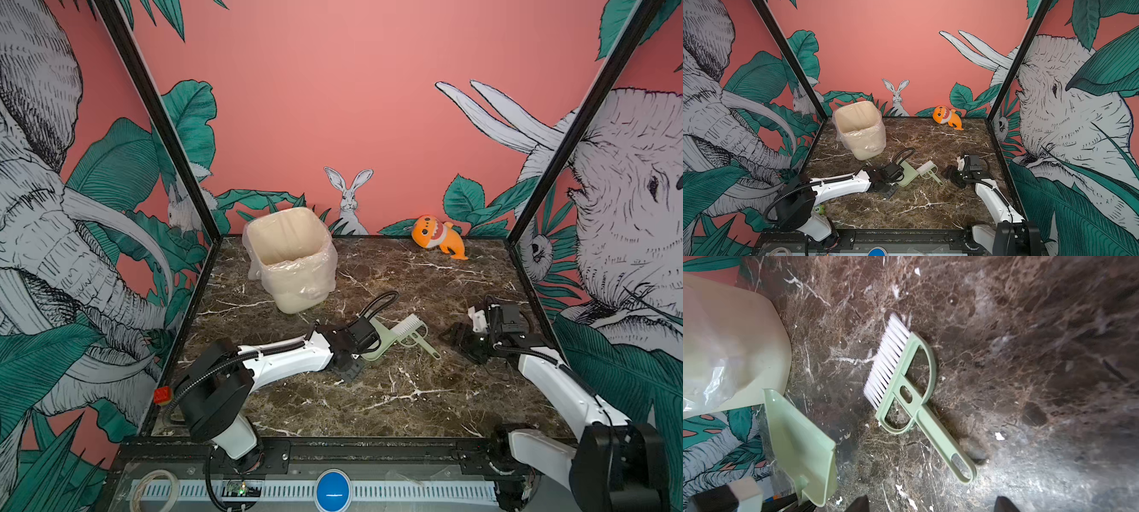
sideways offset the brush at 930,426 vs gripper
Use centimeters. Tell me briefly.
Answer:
Roughly 0.3 cm to the right for the brush at 930,426.
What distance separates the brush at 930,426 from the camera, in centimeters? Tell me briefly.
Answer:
18.4 cm, roughly.
